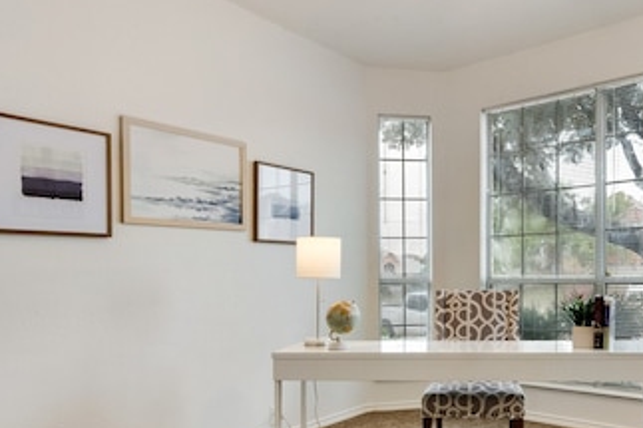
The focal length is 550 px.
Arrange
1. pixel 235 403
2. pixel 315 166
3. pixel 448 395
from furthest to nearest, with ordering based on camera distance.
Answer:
pixel 315 166
pixel 235 403
pixel 448 395

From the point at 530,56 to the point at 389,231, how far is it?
174cm

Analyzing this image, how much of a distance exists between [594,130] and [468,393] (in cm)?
218

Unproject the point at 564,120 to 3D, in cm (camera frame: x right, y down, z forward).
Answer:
(181, -70, 389)

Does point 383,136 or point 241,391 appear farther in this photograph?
point 383,136

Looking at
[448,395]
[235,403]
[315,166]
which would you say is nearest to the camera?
[448,395]

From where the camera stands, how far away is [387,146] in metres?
4.64

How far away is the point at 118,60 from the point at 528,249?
289cm

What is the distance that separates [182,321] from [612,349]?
7.67ft

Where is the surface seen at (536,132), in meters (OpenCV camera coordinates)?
(1.66, -0.63, 4.07)

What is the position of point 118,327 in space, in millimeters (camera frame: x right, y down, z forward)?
(-985, 596, 3063)

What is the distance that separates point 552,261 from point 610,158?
0.85 m

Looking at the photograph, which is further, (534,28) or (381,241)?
(381,241)

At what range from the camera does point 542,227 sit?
395cm

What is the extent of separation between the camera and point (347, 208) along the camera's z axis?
439cm

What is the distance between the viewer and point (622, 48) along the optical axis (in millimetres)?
3506

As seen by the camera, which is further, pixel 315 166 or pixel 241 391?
pixel 315 166

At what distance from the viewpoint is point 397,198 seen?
4.57m

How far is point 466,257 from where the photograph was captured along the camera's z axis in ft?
13.9

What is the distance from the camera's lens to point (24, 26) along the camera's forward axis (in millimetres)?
2900

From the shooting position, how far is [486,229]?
426cm

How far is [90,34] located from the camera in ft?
10.2

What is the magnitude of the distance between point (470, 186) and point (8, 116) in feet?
9.58
